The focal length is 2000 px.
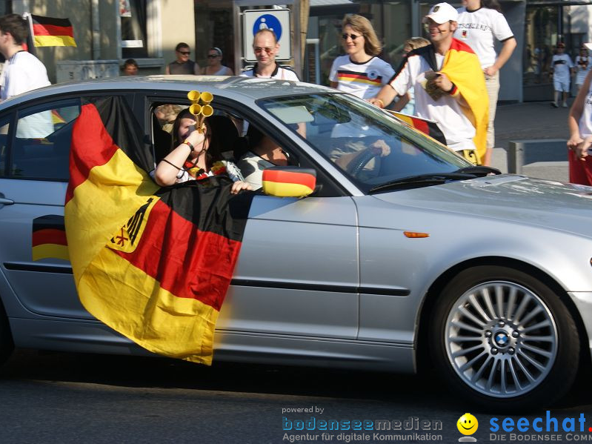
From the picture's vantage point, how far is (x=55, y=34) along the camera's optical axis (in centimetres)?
2249

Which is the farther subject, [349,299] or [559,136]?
[559,136]

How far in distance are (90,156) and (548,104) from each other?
4866 cm

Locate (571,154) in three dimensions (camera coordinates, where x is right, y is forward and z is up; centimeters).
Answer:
(204, 1485, 50)

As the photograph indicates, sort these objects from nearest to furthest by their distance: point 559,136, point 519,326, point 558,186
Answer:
point 519,326 → point 558,186 → point 559,136

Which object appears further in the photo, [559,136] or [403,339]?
[559,136]

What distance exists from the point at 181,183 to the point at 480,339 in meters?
1.98

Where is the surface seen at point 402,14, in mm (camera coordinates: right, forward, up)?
(2858, 53599, 5557)

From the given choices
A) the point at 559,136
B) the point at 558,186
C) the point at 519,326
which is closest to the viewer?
the point at 519,326

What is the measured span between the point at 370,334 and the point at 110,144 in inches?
78.8

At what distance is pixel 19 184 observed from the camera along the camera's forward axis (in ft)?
35.5

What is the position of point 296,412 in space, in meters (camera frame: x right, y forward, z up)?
(0.00, 9.65, -0.92)

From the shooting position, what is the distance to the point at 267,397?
10243 mm

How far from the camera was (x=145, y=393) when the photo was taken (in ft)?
34.8

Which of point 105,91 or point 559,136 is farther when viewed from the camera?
point 559,136

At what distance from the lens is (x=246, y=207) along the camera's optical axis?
9.86m

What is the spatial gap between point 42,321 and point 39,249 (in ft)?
1.37

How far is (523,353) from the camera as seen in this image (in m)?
9.05

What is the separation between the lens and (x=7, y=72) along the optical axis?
16277mm

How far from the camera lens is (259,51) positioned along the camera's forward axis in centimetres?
1560

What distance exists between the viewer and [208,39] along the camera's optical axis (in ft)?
141

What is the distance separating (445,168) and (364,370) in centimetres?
160

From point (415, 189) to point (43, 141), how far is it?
2274mm
